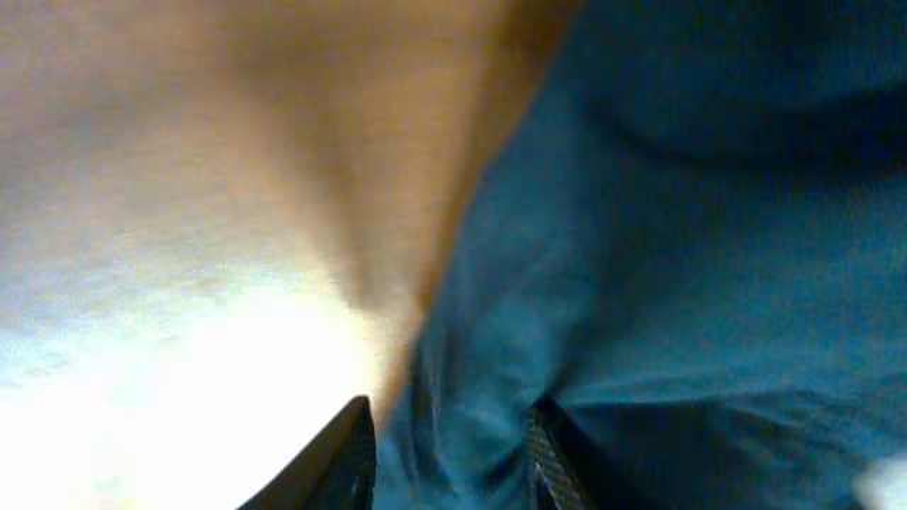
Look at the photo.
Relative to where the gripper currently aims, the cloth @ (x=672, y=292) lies 53 millimeters to the right and 16 millimeters up.
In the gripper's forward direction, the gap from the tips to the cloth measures 25 millimeters.
